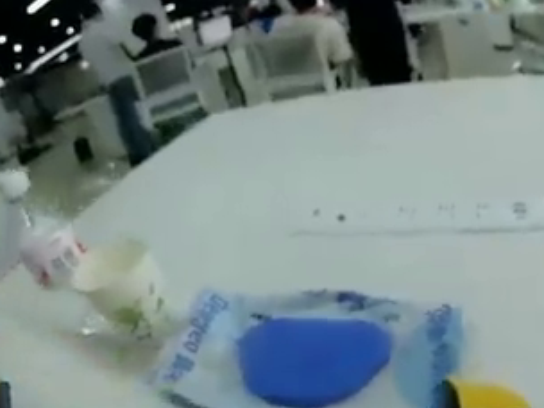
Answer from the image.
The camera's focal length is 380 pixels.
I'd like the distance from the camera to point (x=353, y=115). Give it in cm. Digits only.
73

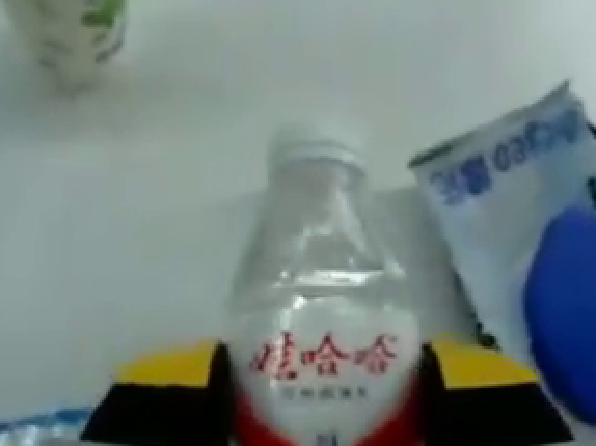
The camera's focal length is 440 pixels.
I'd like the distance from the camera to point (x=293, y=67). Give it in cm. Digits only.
20

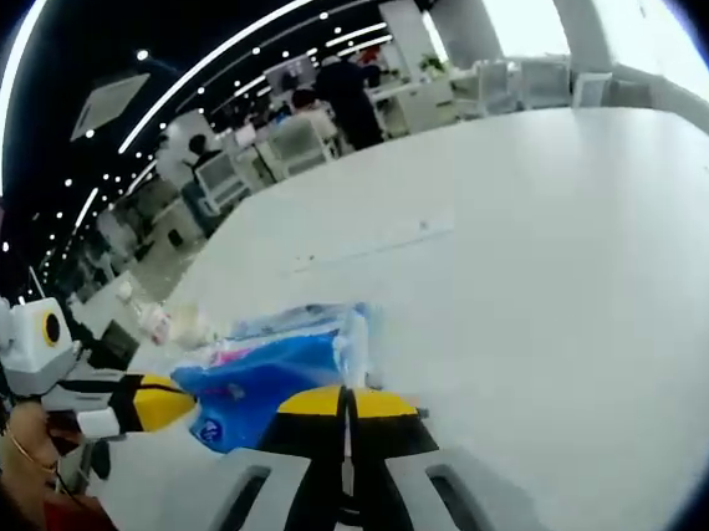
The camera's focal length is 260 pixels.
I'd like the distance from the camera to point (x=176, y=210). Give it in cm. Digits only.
380

